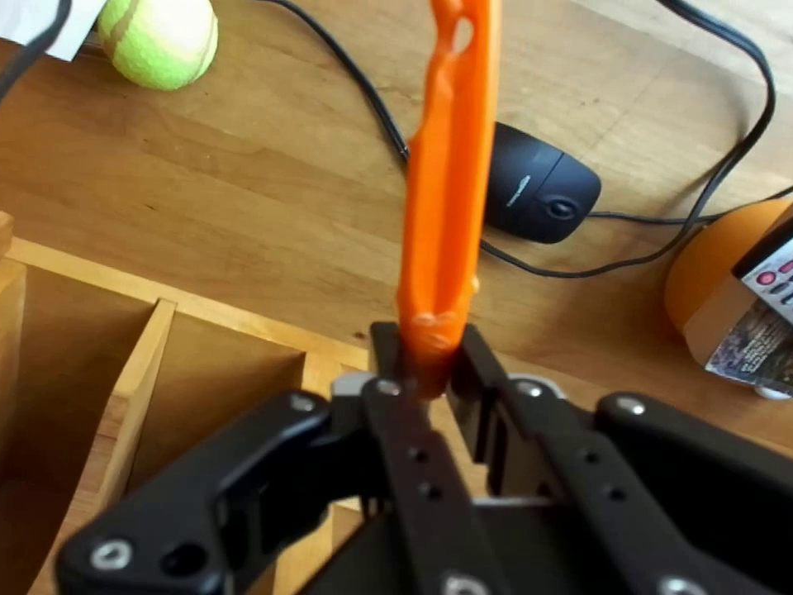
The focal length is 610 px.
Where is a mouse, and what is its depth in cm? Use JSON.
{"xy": [540, 185], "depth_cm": 37.4}
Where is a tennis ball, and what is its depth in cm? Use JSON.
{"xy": [159, 41], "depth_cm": 31.4}
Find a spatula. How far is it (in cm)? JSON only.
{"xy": [447, 207], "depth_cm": 13.4}
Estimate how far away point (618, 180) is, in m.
0.399
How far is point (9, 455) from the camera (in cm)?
32.7
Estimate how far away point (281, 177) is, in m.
0.411
